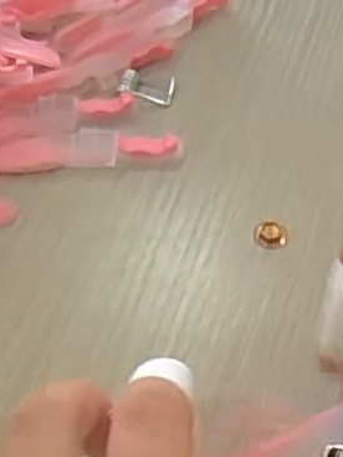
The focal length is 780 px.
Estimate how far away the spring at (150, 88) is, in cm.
32.6
